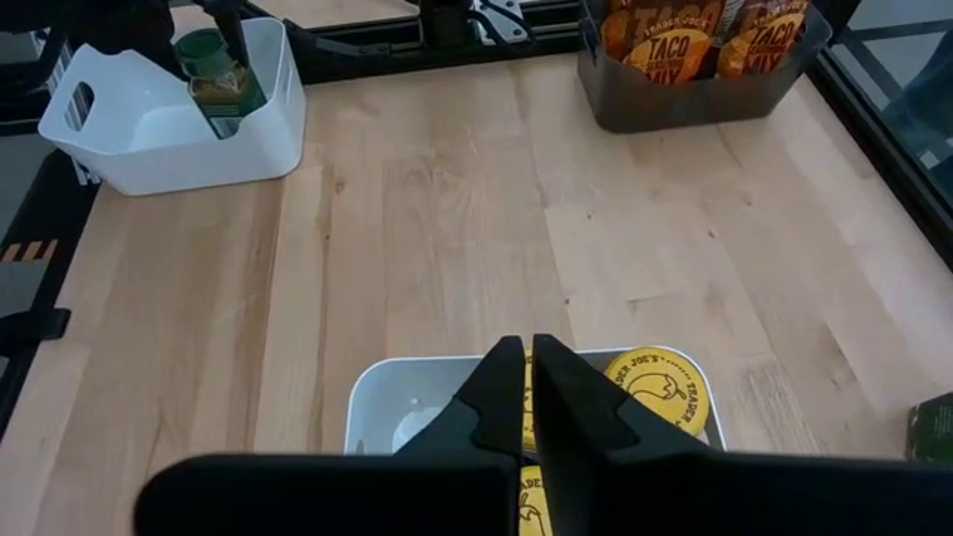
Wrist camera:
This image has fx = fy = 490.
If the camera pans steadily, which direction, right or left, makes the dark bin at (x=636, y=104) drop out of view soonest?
left

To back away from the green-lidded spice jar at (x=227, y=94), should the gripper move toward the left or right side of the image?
right

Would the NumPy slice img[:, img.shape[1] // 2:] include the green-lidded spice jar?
no

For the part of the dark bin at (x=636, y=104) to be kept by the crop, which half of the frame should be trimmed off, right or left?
left

